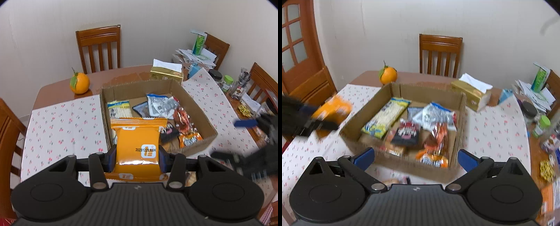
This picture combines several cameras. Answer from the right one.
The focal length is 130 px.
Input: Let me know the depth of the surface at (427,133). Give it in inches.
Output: 13.0 inches
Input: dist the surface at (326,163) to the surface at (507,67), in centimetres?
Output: 139.3 centimetres
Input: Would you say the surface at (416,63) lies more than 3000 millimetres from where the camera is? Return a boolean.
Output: false
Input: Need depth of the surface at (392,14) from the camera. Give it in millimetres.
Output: 932 millimetres
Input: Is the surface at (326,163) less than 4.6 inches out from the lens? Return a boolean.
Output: true
